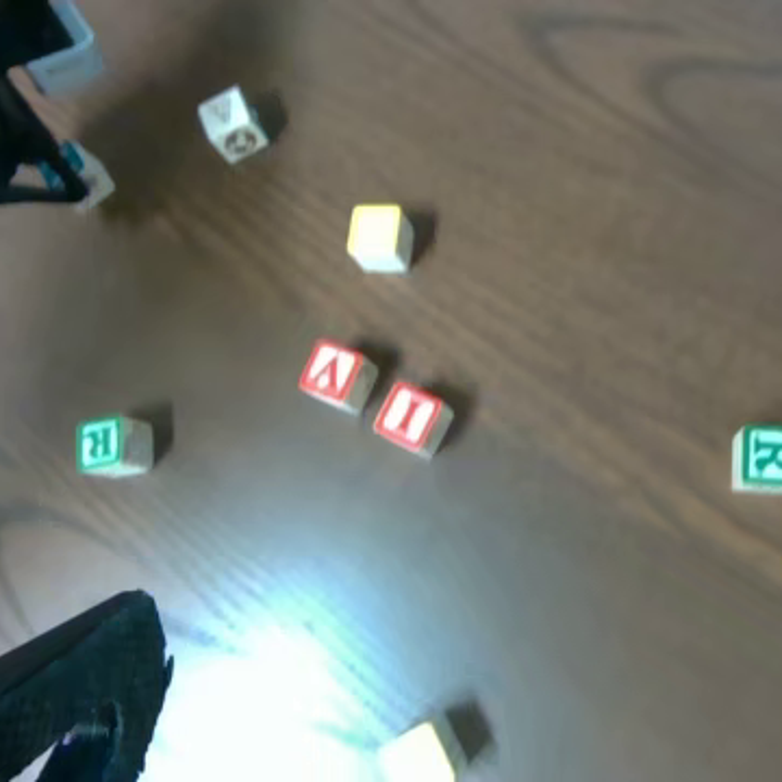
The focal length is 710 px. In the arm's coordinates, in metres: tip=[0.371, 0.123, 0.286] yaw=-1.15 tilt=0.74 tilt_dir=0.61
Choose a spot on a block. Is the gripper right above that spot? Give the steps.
Block: pixel (770, 444)
Where the gripper would land: (590, 612)
Offset right in the image ≈ 0.092 m
Offset up in the image ≈ 0.081 m
Image right, in the arm's axes = (cos(yaw), sin(yaw)) = (cos(-1.15), sin(-1.15)) = (0.408, -0.913)
Image up, in the arm's axes = (-sin(yaw), cos(yaw)) = (0.913, 0.408)
Move = offset right × image right + offset up × image up = 0.092 × (0.408, -0.913) + 0.081 × (0.913, 0.408) = (0.111, -0.051) m
Target = tip + move = (0.371, 0.123) + (0.111, -0.051) = (0.482, 0.072) m
Distance to move = √(0.111² + (-0.051)²) = 0.122 m
Lined up (within 0.02 m)? 0.122 ≥ 0.02, so no
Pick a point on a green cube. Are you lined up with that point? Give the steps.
Green cube: pixel (114, 437)
Where the gripper would land: (590, 612)
Offset right in the image ≈ -0.276 m
Offset up in the image ≈ 0.095 m
Image right, in the arm's axes = (cos(yaw), sin(yaw)) = (cos(-1.15), sin(-1.15)) = (0.408, -0.913)
Image up, in the arm's axes = (-sin(yaw), cos(yaw)) = (0.913, 0.408)
Move = offset right × image right + offset up × image up = -0.276 × (0.408, -0.913) + 0.095 × (0.913, 0.408) = (-0.026, 0.291) m
Target = tip + move = (0.371, 0.123) + (-0.026, 0.291) = (0.345, 0.414) m
Distance to move = √((-0.026)² + 0.291²) = 0.292 m
Lined up (within 0.02 m)? 0.292 ≥ 0.02, so no
